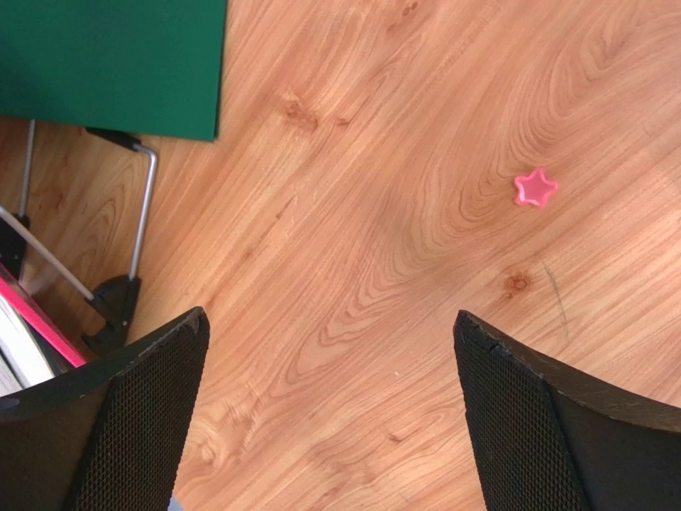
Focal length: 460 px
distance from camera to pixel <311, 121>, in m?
The depth is 0.297 m.
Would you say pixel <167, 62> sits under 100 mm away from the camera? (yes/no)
No.
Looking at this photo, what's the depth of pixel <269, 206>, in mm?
I'd estimate 319 mm.
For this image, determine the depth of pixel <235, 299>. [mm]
Estimated at 343 mm.
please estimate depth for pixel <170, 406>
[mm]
I'd estimate 112 mm.
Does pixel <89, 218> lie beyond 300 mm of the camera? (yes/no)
Yes.
